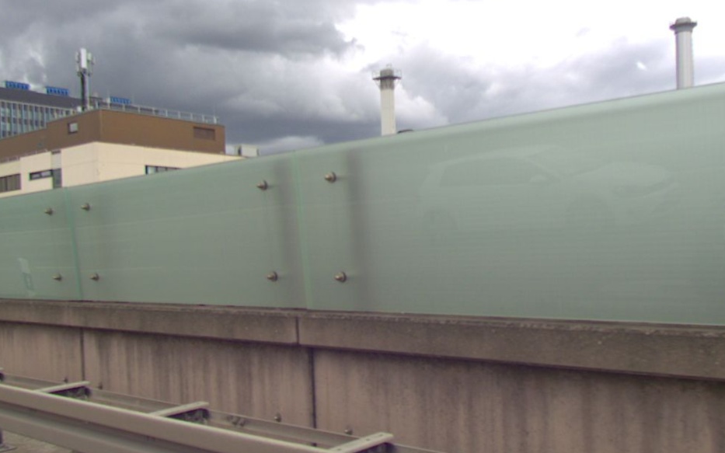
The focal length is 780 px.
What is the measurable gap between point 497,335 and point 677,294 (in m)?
0.88

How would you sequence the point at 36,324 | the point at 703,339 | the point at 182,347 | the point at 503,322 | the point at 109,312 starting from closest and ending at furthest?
the point at 703,339 < the point at 503,322 < the point at 182,347 < the point at 109,312 < the point at 36,324

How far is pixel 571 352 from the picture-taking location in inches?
143

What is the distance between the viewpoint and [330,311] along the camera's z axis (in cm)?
477

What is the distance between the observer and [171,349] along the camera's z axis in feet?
19.8

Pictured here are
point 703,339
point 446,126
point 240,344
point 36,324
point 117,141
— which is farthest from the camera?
point 117,141

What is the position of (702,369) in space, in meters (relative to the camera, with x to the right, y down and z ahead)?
(1.42, 0.58, 3.22)

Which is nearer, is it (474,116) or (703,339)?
(703,339)

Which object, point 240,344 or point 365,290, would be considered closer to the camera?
point 365,290

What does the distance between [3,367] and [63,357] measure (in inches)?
50.3

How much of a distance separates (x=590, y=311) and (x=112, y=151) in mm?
77262

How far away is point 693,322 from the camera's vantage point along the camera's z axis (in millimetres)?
3367

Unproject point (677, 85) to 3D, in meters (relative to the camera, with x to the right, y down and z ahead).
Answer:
(1.37, -0.59, 3.39)

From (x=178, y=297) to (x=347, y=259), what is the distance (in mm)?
1790

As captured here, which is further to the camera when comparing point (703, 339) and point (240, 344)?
point (240, 344)

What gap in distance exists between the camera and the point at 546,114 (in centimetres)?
379

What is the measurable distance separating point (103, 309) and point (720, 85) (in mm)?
5043

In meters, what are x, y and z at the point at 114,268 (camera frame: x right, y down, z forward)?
(-2.15, 0.36, 6.73)

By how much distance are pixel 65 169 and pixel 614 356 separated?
81.2 meters

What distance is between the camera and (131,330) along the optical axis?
6262mm

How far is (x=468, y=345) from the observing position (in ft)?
13.0

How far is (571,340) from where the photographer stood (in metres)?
3.64

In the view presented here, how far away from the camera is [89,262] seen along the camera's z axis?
699 cm
